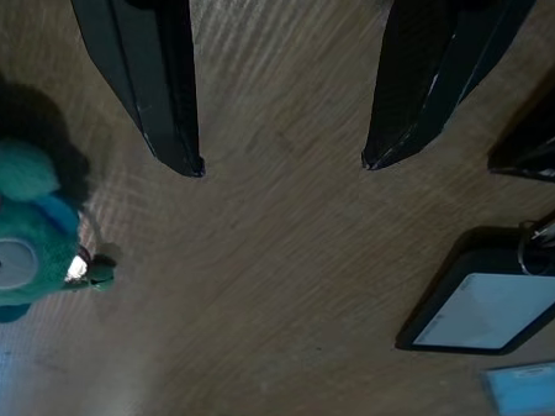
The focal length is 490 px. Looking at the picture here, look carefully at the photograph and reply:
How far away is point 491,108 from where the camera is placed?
0.536 ft

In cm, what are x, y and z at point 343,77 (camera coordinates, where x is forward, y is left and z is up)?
(15.4, -2.0, 3.9)

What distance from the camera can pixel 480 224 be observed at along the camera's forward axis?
8.22 inches

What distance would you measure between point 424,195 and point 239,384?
221mm

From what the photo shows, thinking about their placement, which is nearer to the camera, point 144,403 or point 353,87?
point 353,87

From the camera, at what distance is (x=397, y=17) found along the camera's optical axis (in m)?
0.097

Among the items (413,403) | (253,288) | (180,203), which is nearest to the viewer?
(180,203)

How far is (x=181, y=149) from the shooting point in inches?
3.66

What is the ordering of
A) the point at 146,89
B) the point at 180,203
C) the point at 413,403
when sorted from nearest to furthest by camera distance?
1. the point at 146,89
2. the point at 180,203
3. the point at 413,403

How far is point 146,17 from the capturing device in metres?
0.066

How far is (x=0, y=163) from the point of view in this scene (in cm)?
14.8

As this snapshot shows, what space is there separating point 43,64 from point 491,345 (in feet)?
0.868

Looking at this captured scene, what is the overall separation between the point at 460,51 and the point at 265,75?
3.36 inches

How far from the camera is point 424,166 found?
183 mm

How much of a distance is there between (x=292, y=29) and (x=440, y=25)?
0.239 ft

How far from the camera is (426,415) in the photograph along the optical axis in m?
0.394

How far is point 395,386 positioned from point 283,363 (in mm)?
87

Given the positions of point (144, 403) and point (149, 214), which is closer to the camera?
point (149, 214)

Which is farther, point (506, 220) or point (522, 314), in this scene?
point (522, 314)

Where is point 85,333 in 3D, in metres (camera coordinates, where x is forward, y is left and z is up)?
(0.290, 0.117, -0.077)

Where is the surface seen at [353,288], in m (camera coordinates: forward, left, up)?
(0.247, -0.037, -0.040)

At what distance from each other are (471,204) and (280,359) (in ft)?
0.560

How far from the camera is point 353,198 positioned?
0.196 metres
